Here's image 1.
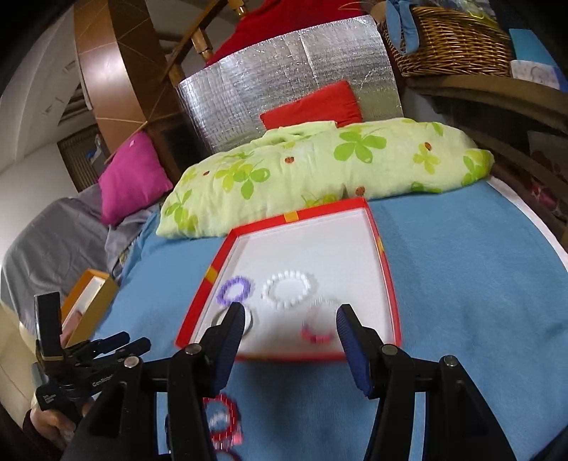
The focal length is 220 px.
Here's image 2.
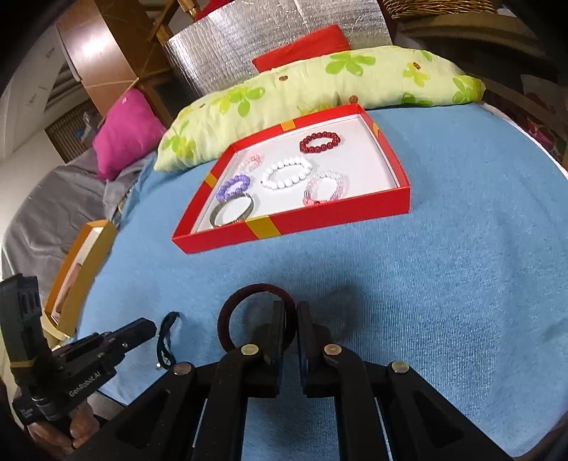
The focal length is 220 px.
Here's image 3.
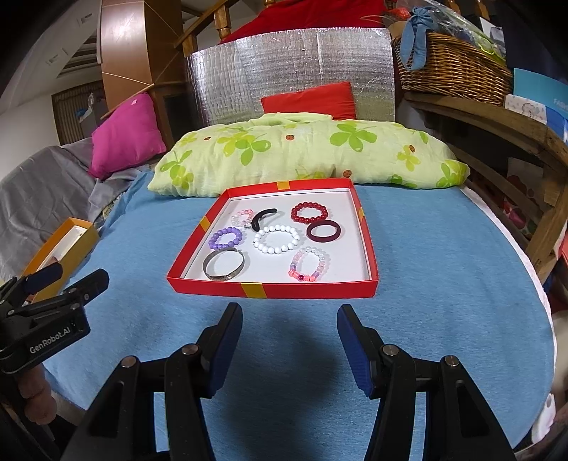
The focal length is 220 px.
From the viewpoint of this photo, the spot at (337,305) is 23.3 cm away.
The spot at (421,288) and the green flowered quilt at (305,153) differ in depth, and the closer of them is the spot at (421,288).
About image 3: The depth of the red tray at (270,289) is 23.9 cm.
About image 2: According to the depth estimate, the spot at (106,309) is 29.4 cm from the camera.
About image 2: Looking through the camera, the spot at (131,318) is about 24.1 cm away.
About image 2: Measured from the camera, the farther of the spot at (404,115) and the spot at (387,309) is the spot at (404,115).
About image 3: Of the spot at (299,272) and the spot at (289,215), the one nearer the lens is the spot at (299,272).
